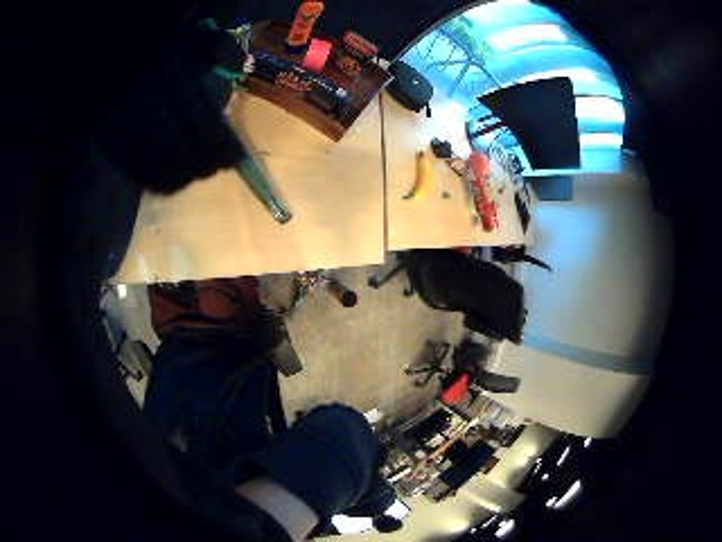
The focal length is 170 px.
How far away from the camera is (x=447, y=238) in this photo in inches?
21.25

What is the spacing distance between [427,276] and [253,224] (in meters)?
0.854

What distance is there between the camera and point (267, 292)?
1.121m

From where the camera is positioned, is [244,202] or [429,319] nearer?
[244,202]

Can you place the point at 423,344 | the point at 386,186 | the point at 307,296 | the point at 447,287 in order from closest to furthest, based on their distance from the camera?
the point at 386,186 < the point at 447,287 < the point at 307,296 < the point at 423,344

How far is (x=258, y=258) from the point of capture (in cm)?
30.6

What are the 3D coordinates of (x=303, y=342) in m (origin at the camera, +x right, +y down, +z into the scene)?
(-0.475, 0.743, 1.213)

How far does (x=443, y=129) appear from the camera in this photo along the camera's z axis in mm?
537

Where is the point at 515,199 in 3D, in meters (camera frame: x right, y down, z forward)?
(0.963, -0.301, 0.862)

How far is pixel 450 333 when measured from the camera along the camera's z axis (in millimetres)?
2015

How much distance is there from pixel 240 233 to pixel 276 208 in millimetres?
87

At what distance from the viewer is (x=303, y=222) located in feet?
1.141

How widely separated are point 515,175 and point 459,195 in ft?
2.730

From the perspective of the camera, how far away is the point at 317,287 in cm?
126.6

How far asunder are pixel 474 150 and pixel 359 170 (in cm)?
58.9

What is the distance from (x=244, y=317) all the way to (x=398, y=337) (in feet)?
4.954

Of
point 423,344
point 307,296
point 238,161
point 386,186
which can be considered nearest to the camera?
point 238,161

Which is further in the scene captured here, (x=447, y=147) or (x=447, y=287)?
(x=447, y=287)

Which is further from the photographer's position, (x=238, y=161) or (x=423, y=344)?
(x=423, y=344)

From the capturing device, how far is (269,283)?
1.129m

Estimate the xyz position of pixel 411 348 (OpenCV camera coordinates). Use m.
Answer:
(0.520, 1.122, 1.710)

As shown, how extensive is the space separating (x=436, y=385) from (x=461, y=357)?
0.837 metres

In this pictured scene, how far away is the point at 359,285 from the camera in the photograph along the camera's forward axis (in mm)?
1426
